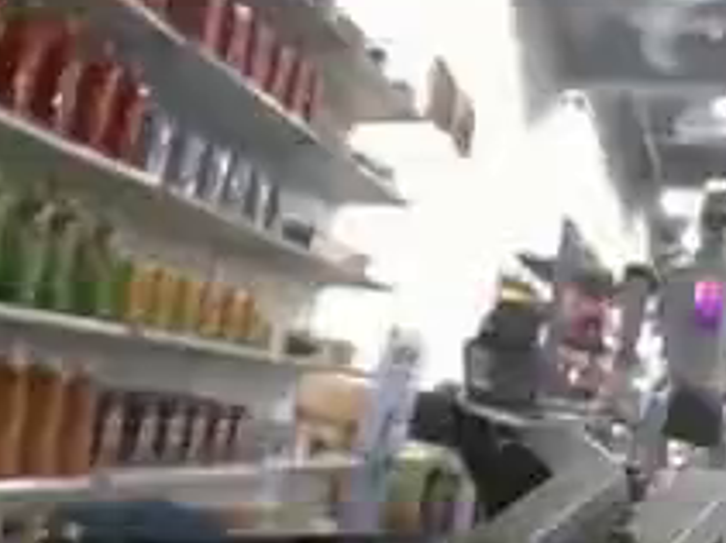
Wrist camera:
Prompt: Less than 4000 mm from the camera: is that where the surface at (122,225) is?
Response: yep

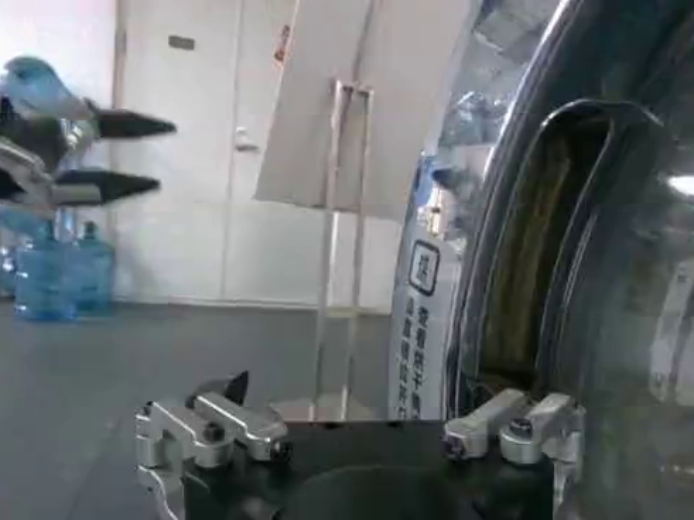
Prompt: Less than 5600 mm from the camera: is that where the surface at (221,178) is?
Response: yep

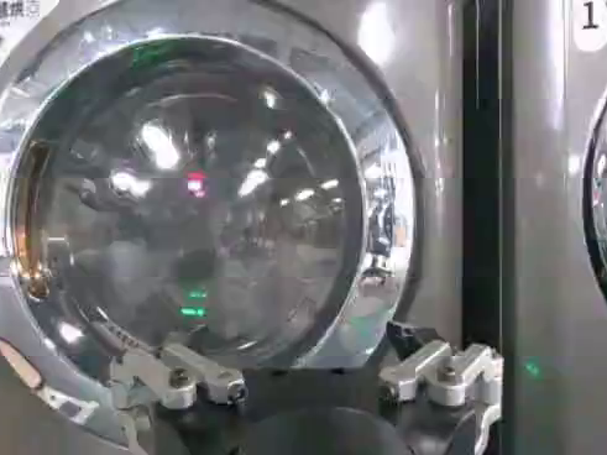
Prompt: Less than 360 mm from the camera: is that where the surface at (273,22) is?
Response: nope

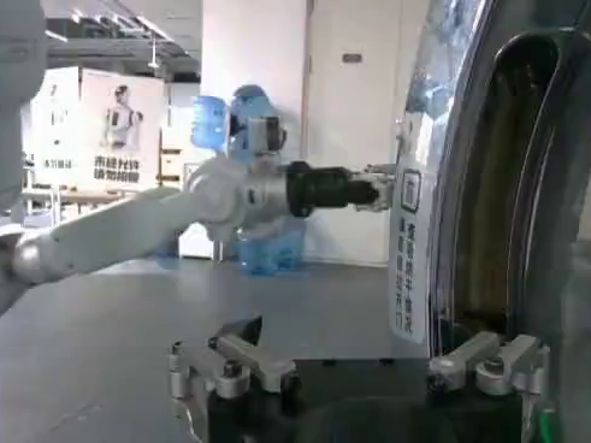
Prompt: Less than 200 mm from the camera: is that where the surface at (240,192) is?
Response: nope

